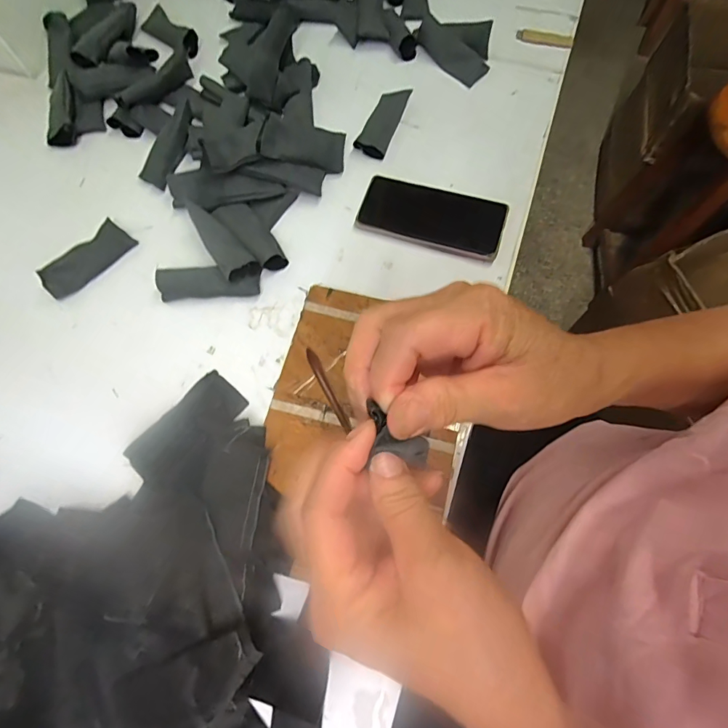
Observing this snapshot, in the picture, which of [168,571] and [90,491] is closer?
[168,571]

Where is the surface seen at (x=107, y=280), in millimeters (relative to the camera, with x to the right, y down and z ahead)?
(-285, -93, 467)

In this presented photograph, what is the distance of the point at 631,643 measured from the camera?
0.672 ft

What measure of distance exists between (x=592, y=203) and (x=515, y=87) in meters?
1.03

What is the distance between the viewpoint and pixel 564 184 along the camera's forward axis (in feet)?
4.73

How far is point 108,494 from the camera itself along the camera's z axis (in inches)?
15.09

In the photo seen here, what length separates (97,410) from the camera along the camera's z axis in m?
0.42

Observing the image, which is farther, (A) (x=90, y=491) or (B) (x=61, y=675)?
(A) (x=90, y=491)

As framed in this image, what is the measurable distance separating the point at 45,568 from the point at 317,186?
45.6 cm

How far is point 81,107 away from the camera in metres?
0.54

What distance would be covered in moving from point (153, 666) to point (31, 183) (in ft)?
1.86

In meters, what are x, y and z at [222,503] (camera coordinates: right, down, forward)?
(-0.120, 0.119, 0.358)

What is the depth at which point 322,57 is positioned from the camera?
1.897 feet

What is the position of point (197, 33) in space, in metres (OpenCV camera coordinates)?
(-0.236, -0.468, 0.595)

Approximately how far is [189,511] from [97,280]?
0.28 meters

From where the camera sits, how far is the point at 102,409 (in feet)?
1.37

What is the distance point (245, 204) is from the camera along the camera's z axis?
476 millimetres

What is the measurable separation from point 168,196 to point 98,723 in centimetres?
50.1

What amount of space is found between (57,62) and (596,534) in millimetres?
830

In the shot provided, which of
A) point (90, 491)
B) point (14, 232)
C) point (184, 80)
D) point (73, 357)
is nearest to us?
point (90, 491)

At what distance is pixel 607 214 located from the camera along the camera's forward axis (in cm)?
135.4

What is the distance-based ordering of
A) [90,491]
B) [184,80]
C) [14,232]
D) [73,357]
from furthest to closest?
[184,80]
[14,232]
[73,357]
[90,491]

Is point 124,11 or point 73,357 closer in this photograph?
point 73,357
